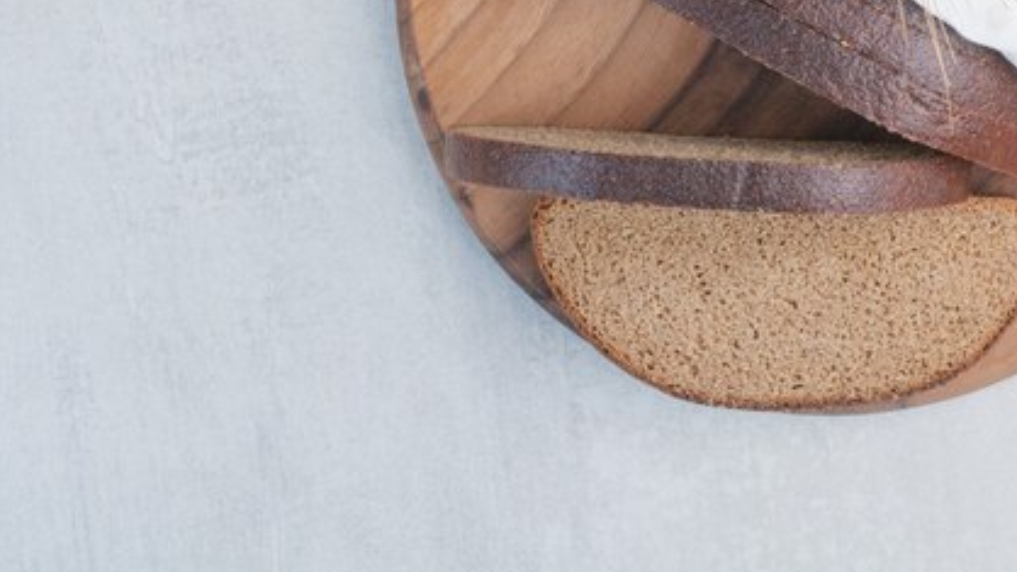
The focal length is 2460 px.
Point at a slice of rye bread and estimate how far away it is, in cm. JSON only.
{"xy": [706, 171], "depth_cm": 61.1}
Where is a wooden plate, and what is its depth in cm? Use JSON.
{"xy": [689, 81], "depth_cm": 66.7}
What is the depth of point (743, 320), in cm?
66.5
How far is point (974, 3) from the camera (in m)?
0.600
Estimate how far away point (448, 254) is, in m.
0.708
